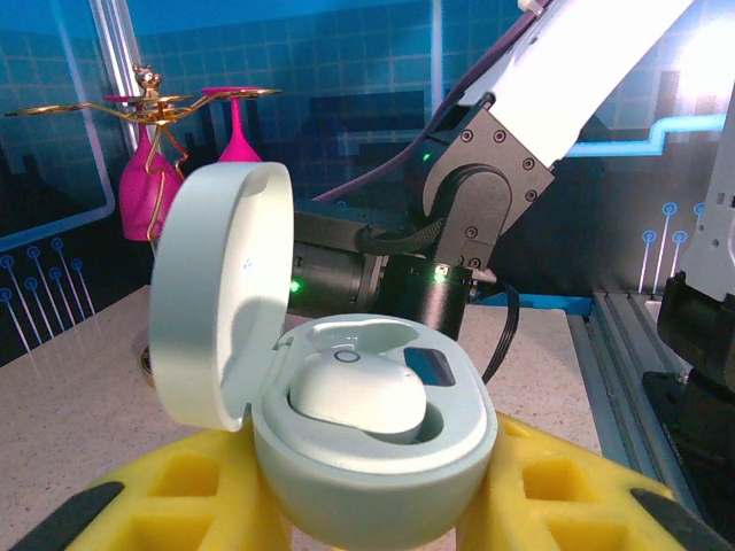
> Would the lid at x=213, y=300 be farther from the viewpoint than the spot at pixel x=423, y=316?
no
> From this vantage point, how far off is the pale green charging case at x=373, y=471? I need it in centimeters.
5.7 cm
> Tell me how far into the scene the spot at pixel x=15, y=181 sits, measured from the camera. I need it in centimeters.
58.3 cm
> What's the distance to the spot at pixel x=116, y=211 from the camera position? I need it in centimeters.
74.0 cm
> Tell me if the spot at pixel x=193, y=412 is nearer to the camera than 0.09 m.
yes
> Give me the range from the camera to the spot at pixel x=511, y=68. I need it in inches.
8.9 in
